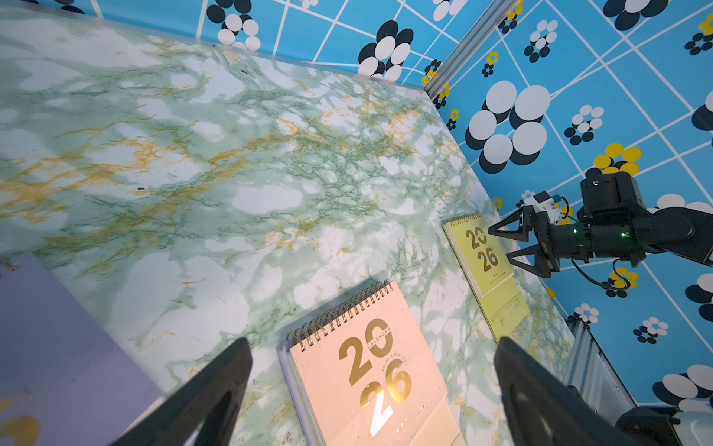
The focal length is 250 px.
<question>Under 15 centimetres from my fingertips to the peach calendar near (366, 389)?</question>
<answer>nope</answer>
